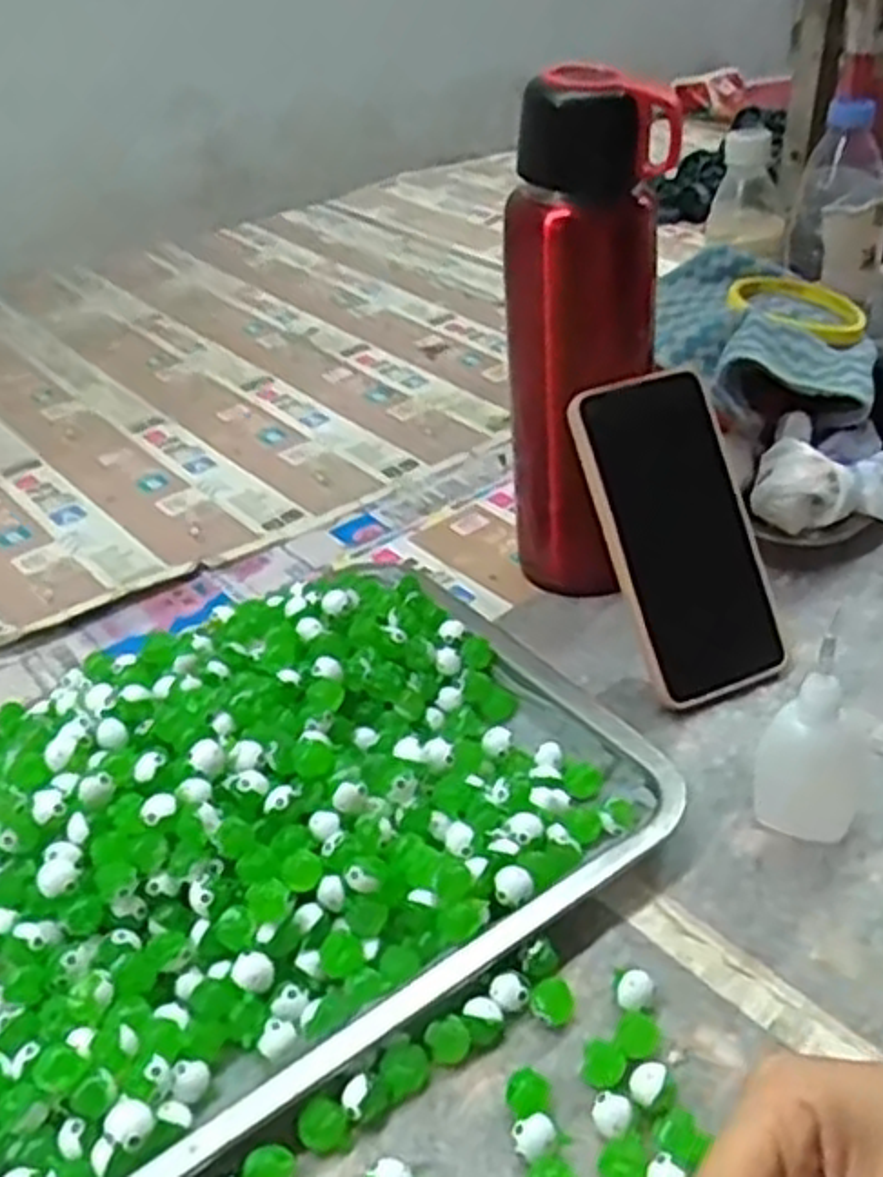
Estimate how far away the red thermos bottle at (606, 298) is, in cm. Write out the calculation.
Edges: (609, 66), (542, 590)
Actual span across the view ~ 27.7 cm
Span in the image = sqrt((609 - 542)**2 + (590 - 66)**2) = 528 px
Focal length ~ 1060 px
Depth = focal length * actual span / span in the image = 1060 * 27.7 / 528 = 55.6 cm
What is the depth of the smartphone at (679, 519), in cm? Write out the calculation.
Edges: (629, 379), (728, 696)
Actual span across the view ~ 16.9 cm
Span in the image = sqrt((728 - 629)**2 + (696 - 379)**2) = 332 px
Depth = focal length * actual span / span in the image = 1060 * 16.9 / 332 = 54.0 cm
